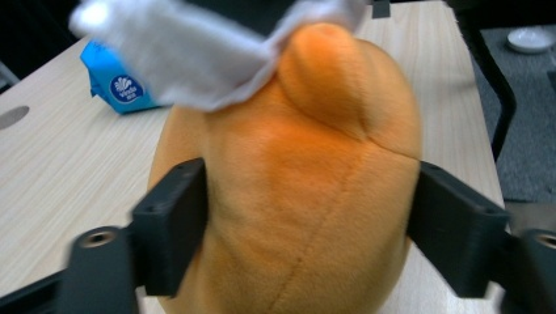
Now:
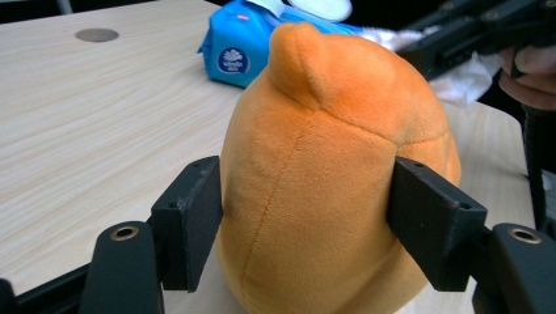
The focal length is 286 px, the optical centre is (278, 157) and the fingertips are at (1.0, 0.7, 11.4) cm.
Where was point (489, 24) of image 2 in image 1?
out of view
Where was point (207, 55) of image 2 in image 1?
[103, 94]
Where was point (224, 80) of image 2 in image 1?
[133, 109]
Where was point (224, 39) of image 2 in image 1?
[106, 72]
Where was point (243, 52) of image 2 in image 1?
[129, 77]
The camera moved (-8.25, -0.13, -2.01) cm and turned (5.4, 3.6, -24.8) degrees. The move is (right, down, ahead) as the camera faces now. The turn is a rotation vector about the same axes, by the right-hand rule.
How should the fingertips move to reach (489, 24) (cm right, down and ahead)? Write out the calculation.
Match in image 1: out of view, so can't triangulate
Depth ≈ 13.8 cm
Right of the camera = (x - centre x) · depth / focal length = (489 - 278) · 13.8 / 286 = 10.2 cm
Down from the camera = (y - centre y) · depth / focal length = (24 - 157) · 13.8 / 286 = -6.4 cm
From the fingertips = (right, down, depth) - fingertips = (10.2, -6.4, 13.8) - (1.0, 0.7, 11.4) = (9.2, -7.1, 2.4) cm
If I closed now, would that point be between the fingertips? no
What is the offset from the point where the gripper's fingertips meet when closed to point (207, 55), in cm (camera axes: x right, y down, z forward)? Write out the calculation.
Match in image 1: (103, 94)
Lens distortion: small
Corrected for the turn = (103, 94) rotated by (-5.4, -3.6, 24.8) degrees = (121, 48)
Shift in x = 121 - 207 = -86 px
Pixels from centre = 121 - 278 = -157 px
Depth = (focal length · move right - pixels from centre · move ahead) / shift = (286 · (-8.25) - (-157) · (-2.01)) / (-86) = (-2359.5 - 315.57) / (-86) = -2675.07 / (-86) = 31.1 cm
Right of the camera = (x - centre x) · depth / focal length = (207 - 278) · 31.1 / 286 = -7.7 cm
Down from the camera = (y - centre y) · depth / focal length = (55 - 157) · 31.1 / 286 = -11.1 cm
From the fingertips = (right, down, depth) - fingertips = (-7.7, -11.1, 31.1) - (1.0, 0.7, 11.4) = (-8.7, -11.8, 19.7) cm
If I closed now, would that point be between the fingertips? no
